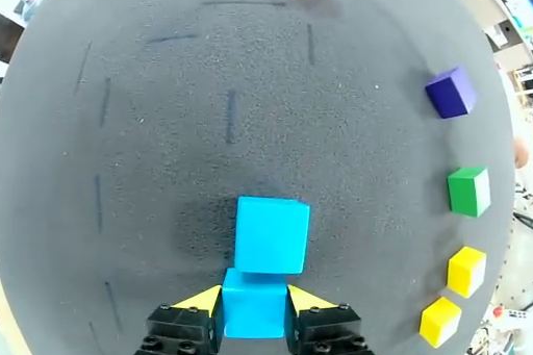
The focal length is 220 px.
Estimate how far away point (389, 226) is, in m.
0.123
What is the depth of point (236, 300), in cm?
9.6
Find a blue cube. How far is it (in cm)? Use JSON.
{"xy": [272, 226], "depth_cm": 8.9}
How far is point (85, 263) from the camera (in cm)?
11.8
